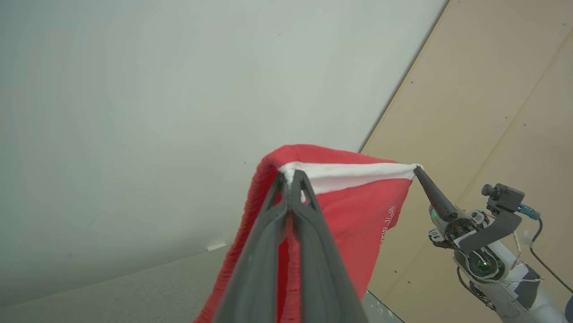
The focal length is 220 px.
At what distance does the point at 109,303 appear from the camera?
13.45 inches

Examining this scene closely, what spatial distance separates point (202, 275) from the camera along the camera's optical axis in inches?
19.25

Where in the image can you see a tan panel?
[492,89]

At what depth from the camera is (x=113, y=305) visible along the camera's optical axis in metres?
0.343

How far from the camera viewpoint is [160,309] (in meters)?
0.376

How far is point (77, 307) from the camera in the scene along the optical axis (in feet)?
1.028

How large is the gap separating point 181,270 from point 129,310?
128 millimetres

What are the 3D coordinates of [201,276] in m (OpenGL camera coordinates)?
(-0.184, -0.270, -0.484)

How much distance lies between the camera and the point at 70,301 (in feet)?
1.036

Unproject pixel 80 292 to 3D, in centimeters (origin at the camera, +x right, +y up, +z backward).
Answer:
(-32.8, -22.2, -33.3)

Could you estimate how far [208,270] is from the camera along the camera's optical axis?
1.671ft

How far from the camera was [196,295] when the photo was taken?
0.435 meters
